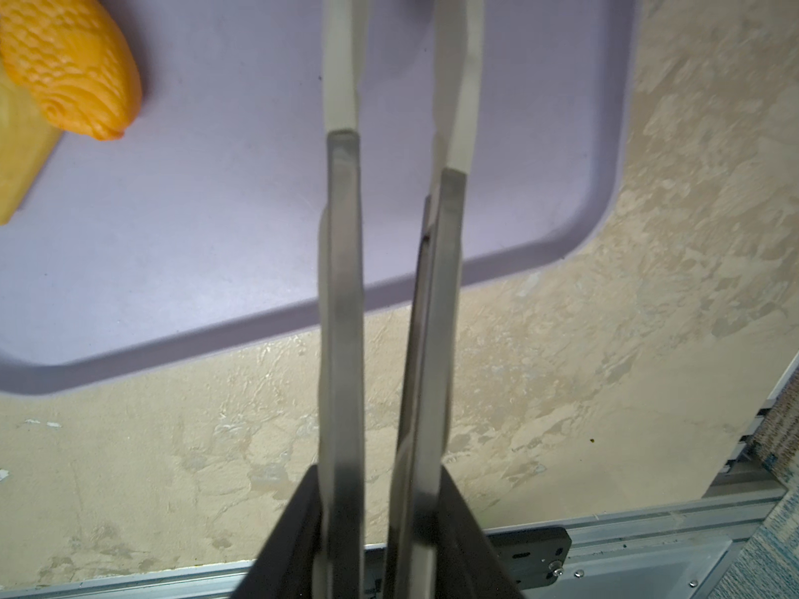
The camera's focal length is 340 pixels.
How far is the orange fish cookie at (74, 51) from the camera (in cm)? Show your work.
Real size ≈ 3.7 cm
Endpoints: (16, 83), (118, 28)
Apparent size = √((118 − 16)² + (83 − 28)²) = 116 px
Depth = focal length × real size ÷ apparent size = 340 × 3.7 ÷ 116 = 10.8 cm
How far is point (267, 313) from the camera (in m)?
0.173
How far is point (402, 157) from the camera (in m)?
0.147
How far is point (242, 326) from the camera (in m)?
0.172
